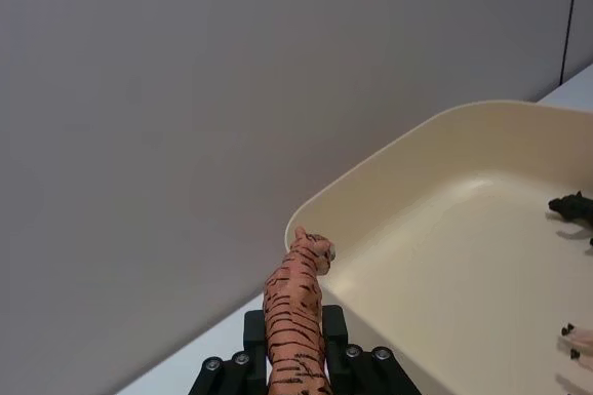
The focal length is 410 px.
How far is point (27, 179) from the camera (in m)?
0.229
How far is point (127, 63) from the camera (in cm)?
23.2
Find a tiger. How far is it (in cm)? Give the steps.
Pixel: (298, 333)
Edge pixels: (265, 317), (321, 317)
Size in the image = 321 - 265 = 56 px
True size ≈ 2.2 cm
Depth = focal length * true size / size in the image = 410 * 2.2 / 56 = 16.1 cm
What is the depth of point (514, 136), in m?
0.351
